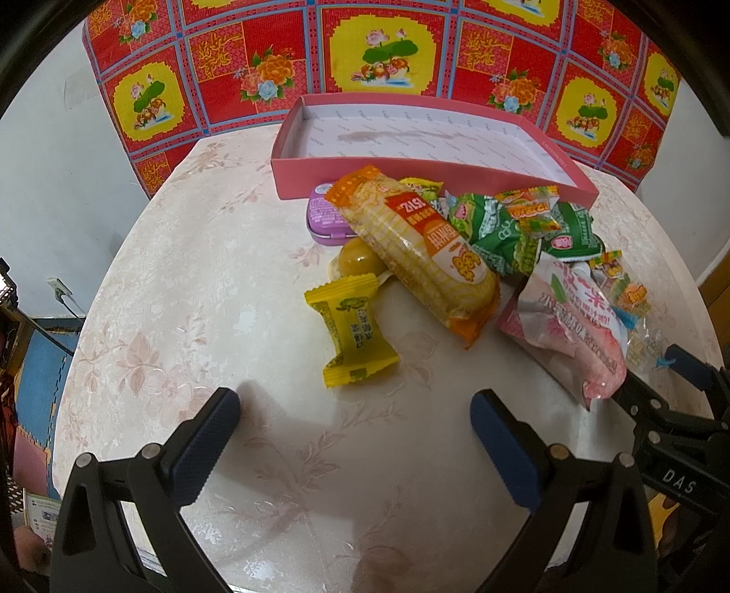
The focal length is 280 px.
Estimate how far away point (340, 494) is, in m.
0.09
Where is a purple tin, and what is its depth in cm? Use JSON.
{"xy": [328, 227], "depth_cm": 14.9}
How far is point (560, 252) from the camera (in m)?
0.14
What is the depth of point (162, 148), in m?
0.27
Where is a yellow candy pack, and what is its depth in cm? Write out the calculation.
Pixel: (341, 301)
Edges: (336, 280), (364, 378)
Size in the image = √((364 − 336)² + (378 − 280)²) = 102 px
True size ≈ 4.6 cm
Depth = focal length × true size / size in the image = 280 × 4.6 / 102 = 12.6 cm
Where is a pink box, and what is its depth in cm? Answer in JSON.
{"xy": [477, 149], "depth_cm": 23.5}
